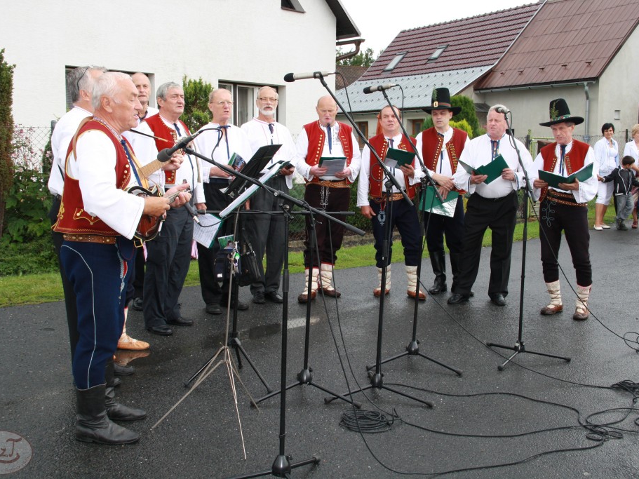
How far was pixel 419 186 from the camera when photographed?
7650mm

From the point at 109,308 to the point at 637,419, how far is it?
3492mm

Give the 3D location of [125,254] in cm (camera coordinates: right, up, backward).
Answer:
(-116, -9, -392)

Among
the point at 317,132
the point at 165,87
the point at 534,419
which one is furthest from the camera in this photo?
the point at 317,132

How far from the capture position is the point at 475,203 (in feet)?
23.8

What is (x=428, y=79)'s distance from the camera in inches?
1034

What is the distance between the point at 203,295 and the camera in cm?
687

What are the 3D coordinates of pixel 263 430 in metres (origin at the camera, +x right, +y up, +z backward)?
(-0.35, -1.21, -4.15)

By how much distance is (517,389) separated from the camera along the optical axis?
497 centimetres

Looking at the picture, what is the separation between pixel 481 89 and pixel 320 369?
21821 millimetres

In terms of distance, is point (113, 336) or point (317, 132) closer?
point (113, 336)

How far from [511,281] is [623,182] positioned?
580 centimetres

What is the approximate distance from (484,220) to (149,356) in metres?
3.85

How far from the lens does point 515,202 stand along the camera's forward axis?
23.6 feet

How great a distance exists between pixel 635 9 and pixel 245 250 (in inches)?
936

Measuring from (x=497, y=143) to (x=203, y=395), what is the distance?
423 centimetres

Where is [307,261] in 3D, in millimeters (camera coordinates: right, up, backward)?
(-132, -248, -7269)

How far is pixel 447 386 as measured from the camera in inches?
197

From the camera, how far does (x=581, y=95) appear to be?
23.0 metres

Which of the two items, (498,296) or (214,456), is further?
(498,296)

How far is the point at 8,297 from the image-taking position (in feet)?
22.7

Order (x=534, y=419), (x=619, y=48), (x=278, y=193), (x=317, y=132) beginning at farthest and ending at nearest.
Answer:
1. (x=619, y=48)
2. (x=317, y=132)
3. (x=534, y=419)
4. (x=278, y=193)

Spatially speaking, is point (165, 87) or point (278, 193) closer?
point (278, 193)
